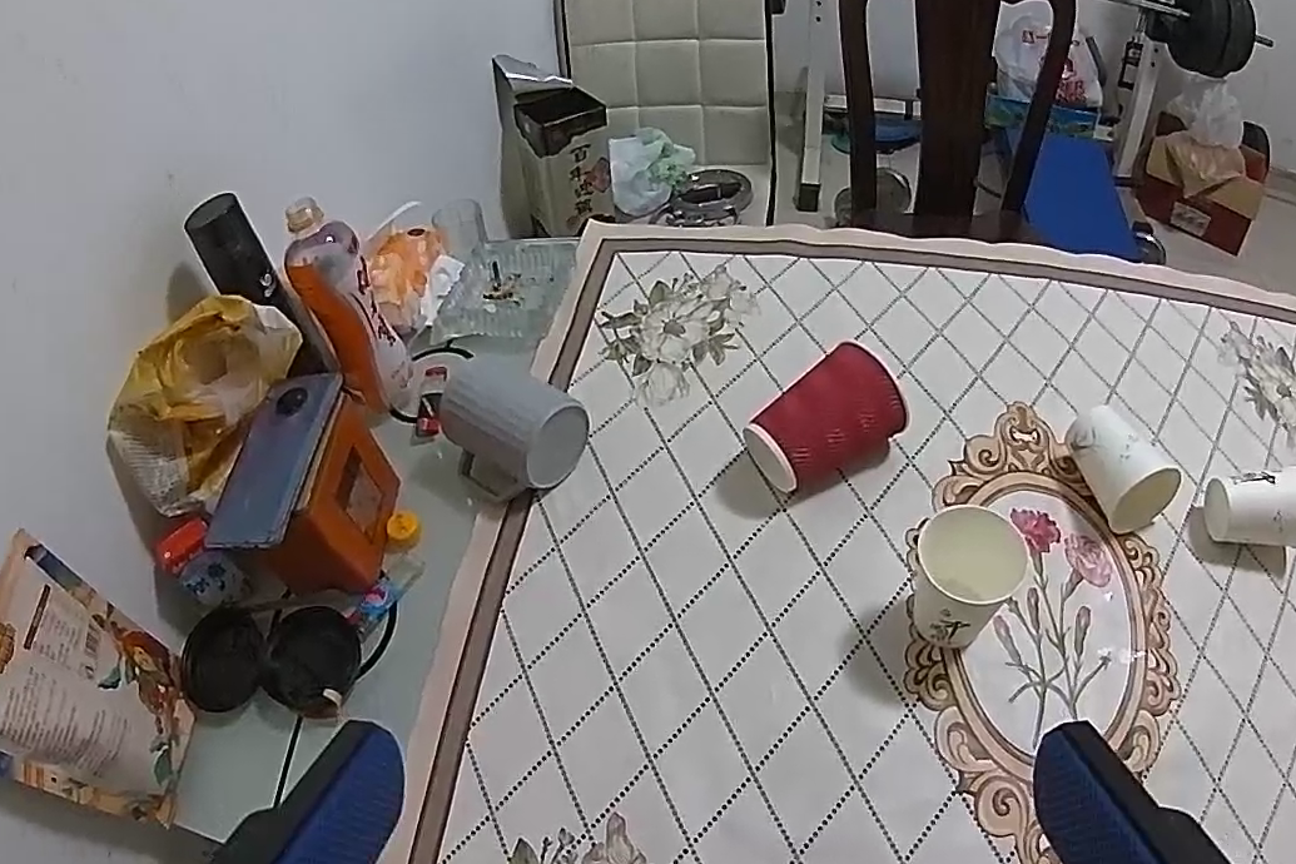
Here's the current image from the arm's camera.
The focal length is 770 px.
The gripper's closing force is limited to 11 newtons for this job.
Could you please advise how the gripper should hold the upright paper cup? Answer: Gently, keeping it upright, please.
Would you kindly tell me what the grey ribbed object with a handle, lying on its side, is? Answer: It is a mug.
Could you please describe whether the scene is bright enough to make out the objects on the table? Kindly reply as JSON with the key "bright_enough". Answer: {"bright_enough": true}
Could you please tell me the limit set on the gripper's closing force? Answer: The closing force is limited to 11 newtons.
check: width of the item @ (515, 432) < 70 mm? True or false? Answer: false
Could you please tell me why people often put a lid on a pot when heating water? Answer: A lid keeps the heat in, so the water boils sooner.
